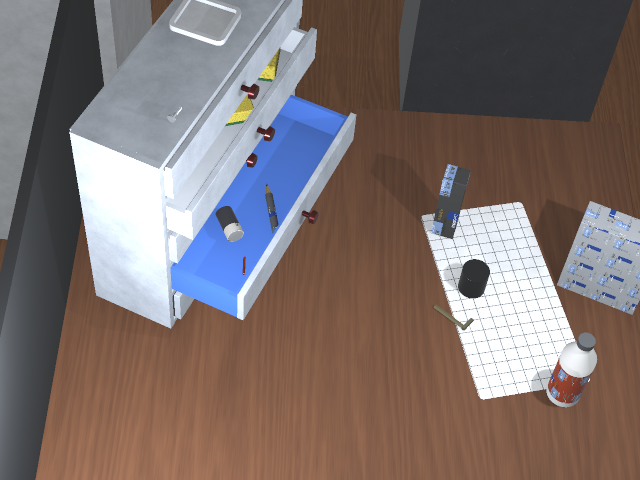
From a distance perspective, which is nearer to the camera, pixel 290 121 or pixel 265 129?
pixel 265 129

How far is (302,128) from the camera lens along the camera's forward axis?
2.432m

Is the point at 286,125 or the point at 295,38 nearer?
the point at 295,38

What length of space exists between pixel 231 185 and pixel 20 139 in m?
0.996

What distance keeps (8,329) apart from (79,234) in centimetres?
59.7

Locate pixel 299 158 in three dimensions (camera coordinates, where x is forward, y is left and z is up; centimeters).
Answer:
(238.6, 4.0, 16.0)

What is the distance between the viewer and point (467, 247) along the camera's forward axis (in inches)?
95.10

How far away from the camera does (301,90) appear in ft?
12.750

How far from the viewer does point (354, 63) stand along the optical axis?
3.970 m

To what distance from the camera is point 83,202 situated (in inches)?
81.19

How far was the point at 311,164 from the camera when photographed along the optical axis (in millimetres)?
2379

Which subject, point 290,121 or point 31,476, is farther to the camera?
point 290,121

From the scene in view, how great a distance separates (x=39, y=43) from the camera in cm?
283.7

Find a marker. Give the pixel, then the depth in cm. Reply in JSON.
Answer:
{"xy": [271, 209], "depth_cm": 229.0}

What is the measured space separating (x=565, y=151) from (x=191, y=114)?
0.957m

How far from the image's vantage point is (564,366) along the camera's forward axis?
2.127m

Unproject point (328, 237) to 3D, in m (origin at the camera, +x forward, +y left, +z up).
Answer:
(2.410, -0.017, 0.005)

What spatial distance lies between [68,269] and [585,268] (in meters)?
0.974

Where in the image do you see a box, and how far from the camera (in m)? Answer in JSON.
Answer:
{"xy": [450, 201], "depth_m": 2.335}
